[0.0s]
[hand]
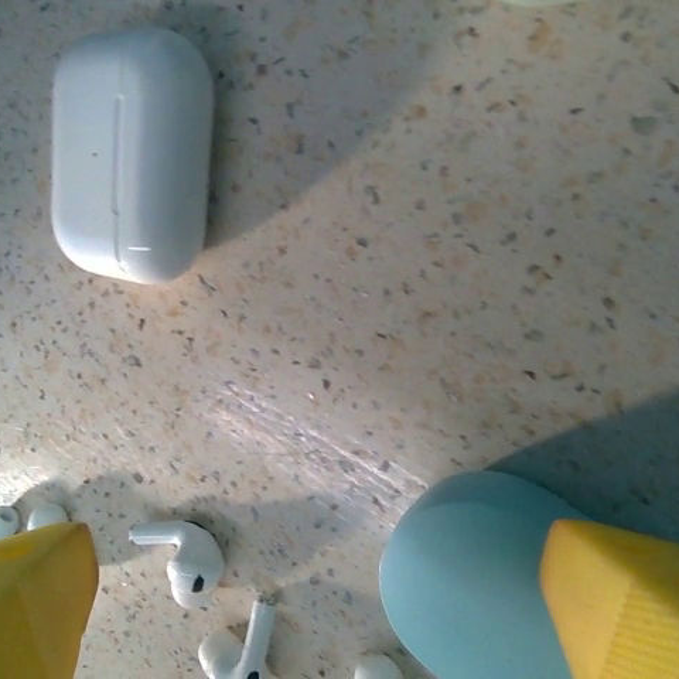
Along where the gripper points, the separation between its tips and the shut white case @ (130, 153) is 0.06 m.
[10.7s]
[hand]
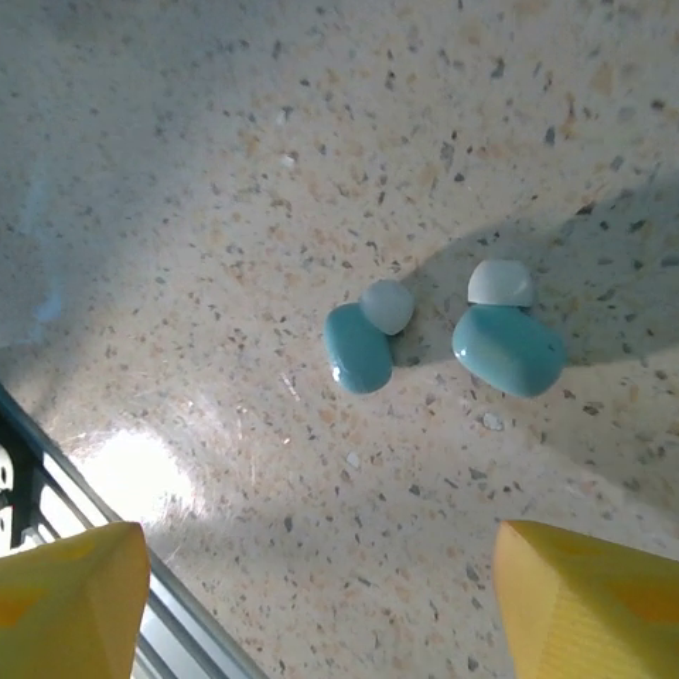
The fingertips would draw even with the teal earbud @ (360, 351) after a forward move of 0.04 m.
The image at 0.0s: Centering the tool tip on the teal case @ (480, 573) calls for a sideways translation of 0.03 m to the right.
